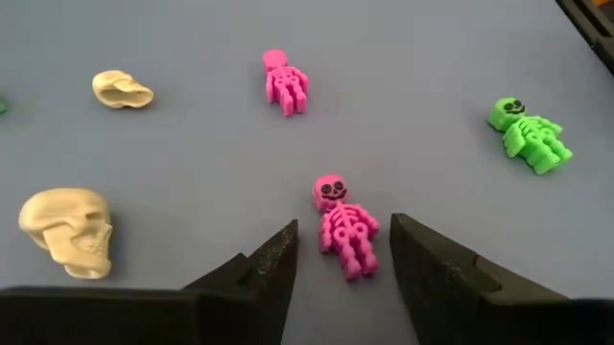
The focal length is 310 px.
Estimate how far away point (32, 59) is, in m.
0.16
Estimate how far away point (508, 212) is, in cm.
11.5
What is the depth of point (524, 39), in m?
0.17
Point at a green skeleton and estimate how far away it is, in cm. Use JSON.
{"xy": [531, 142], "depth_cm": 11.8}
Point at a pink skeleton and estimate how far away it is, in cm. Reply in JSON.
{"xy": [348, 226], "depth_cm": 10.1}
